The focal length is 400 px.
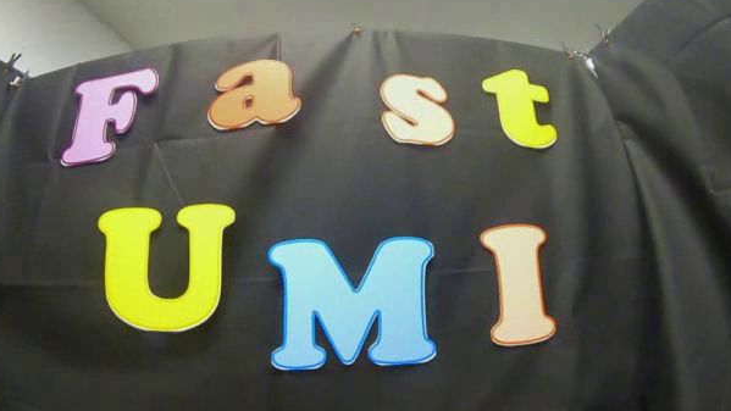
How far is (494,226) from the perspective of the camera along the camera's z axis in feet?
3.03

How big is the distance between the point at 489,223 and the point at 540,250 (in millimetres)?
151

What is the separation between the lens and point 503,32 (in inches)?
80.78

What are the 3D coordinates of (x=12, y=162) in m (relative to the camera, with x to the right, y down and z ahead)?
(-0.979, -0.205, 0.783)

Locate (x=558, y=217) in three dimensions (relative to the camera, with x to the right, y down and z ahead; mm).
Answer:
(510, 14, 950)

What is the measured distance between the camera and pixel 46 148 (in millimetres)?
820

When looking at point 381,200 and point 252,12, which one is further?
point 252,12

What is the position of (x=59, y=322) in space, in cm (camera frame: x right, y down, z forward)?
(-71.2, 28.3, 67.3)

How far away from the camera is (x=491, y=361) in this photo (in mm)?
787

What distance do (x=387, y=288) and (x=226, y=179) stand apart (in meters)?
0.47

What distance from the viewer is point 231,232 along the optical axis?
33.31 inches

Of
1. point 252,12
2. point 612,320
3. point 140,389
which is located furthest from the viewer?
point 252,12

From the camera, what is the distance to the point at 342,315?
0.80 metres

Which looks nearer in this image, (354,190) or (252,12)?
(354,190)

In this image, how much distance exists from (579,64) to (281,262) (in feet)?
4.26

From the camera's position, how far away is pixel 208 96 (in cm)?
99.5

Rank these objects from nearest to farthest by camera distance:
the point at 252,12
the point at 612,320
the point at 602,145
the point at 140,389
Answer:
1. the point at 140,389
2. the point at 612,320
3. the point at 602,145
4. the point at 252,12

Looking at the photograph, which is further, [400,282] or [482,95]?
[482,95]

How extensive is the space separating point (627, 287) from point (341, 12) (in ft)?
6.69

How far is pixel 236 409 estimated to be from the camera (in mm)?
689

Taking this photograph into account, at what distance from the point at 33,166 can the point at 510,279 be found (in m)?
1.29

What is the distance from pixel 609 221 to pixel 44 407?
1.57 metres

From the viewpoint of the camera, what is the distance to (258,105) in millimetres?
996
